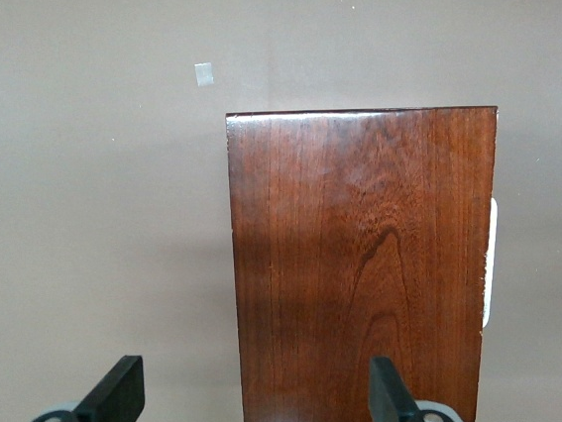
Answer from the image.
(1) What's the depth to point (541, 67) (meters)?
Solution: Estimated at 0.556 m.
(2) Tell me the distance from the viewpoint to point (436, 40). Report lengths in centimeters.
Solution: About 55.2 cm.
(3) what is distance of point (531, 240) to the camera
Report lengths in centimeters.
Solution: Somewhere near 59.2 cm.
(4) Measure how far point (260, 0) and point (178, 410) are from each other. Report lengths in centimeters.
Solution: About 65.7 cm, straight-line.
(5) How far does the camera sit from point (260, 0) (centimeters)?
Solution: Looks like 54.5 cm.
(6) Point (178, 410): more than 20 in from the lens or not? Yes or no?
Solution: yes
